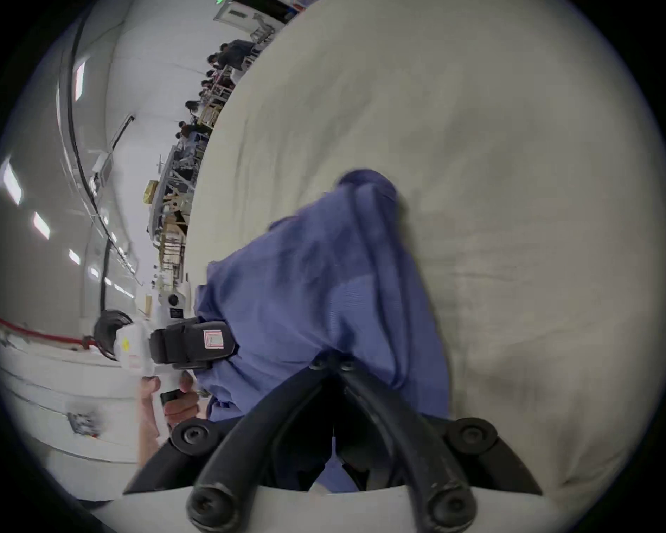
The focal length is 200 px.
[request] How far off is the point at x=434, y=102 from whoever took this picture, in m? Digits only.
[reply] 0.099
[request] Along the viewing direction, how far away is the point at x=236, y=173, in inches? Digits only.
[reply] 13.1
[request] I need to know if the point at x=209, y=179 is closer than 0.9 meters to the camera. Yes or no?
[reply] Yes.
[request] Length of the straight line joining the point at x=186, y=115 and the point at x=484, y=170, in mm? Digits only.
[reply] 8288
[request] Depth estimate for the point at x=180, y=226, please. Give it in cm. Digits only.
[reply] 330.1
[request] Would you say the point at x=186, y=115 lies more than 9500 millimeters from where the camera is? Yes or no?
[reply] No.
